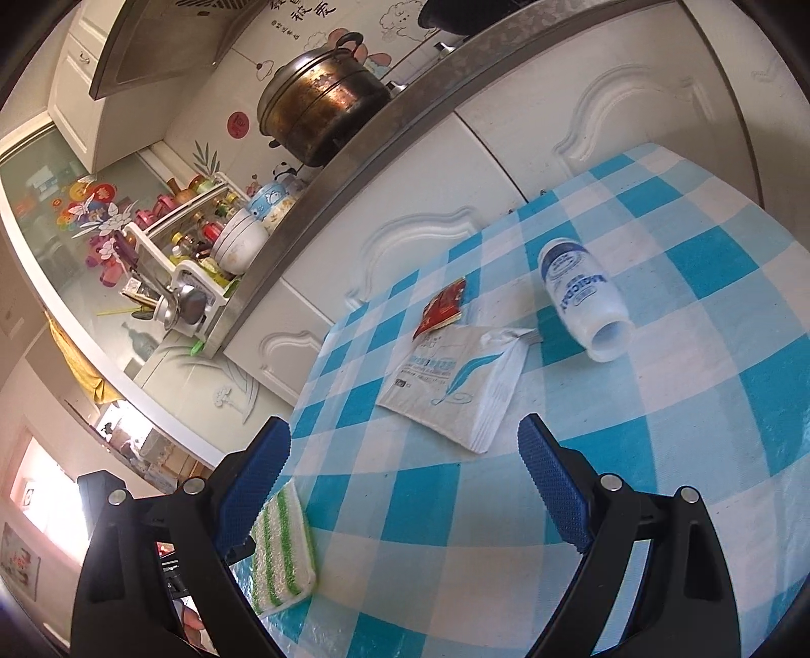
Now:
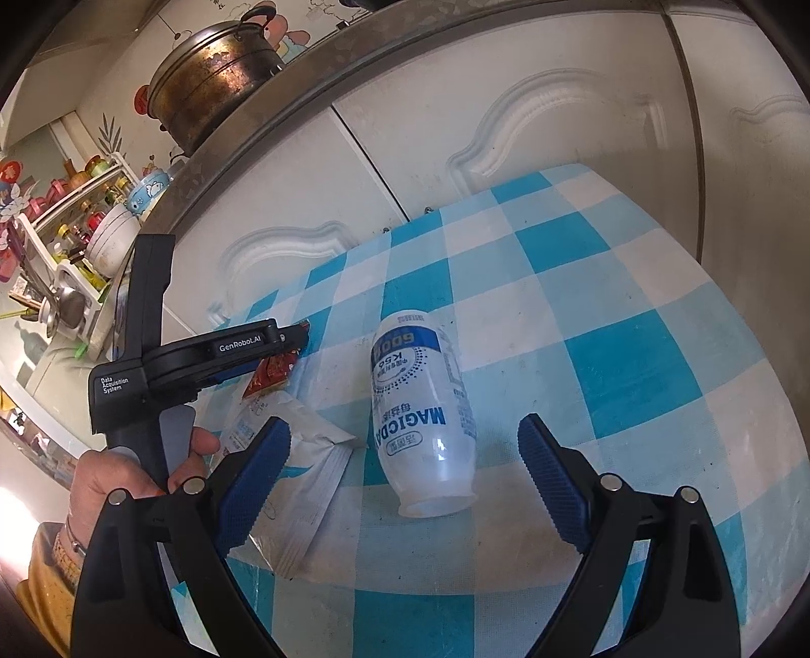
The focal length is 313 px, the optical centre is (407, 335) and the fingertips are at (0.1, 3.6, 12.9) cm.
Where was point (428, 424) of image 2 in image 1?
[597, 282]
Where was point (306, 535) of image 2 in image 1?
[499, 412]
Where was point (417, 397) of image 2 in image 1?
[586, 271]
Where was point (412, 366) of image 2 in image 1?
[577, 258]
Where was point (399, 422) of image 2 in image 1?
[579, 284]
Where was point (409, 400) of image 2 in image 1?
[582, 272]
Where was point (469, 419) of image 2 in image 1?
[619, 290]
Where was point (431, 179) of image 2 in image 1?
[541, 166]
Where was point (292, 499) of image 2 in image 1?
[487, 381]
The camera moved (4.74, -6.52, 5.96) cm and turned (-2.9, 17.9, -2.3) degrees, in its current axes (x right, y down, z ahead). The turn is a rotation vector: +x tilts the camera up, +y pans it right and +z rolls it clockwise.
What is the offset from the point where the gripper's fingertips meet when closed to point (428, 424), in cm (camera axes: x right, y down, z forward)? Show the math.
Same point in image 1: (597, 282)
Lens distortion: large, but it has little effect on this depth
Corrected for the turn = (597, 282) rotated by (2.9, -17.9, 2.3) degrees = (484, 278)
Disparity in y = 278 − 424 = -146 px
Pixels from centre = 278 − 335 = -57 px
Depth = (focal length × move down − pixels from centre × move ahead) ÷ disparity = (313 × (-6.52) − (-57) × 5.96) ÷ (-146) = (-2040.76 − (-339.72)) ÷ (-146) = -1701.04 ÷ (-146) = 11.7 cm
Right of the camera = (x − centre x) × depth ÷ focal length = (428 − 407) × 11.7 ÷ 313 = 0.8 cm
Down from the camera = (y − centre y) × depth ÷ focal length = (424 − 335) × 11.7 ÷ 313 = 3.3 cm
From the fingertips = (right, down, depth) − fingertips = (0.8, 3.3, 11.7) − (0.1, 3.6, 12.9) = (0.7, -0.3, -1.2) cm
Between the fingers? yes
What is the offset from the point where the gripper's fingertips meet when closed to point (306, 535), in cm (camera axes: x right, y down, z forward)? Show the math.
Same point in image 1: (499, 412)
Lens distortion: too large to triangulate
Estimated depth ≈ 13.2 cm
Right of the camera ≈ -5.3 cm
Down from the camera ≈ 10.4 cm
From the fingertips = (right, down, depth) − fingertips = (-5.3, 10.4, 13.2) − (0.1, 3.6, 12.9) = (-5.4, 6.8, 0.3) cm
Between the fingers? no
